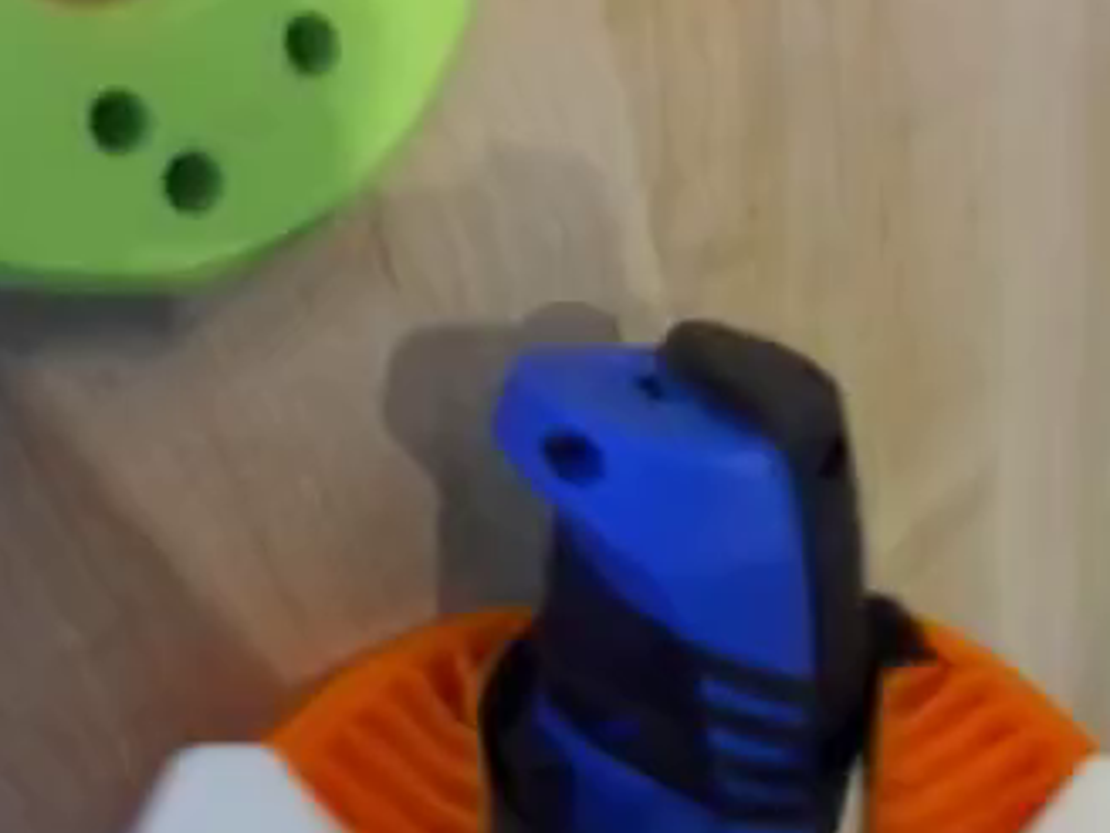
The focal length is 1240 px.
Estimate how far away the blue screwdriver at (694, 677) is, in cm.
17.7
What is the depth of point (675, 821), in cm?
17.2
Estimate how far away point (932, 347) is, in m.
0.257
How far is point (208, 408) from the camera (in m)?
0.151
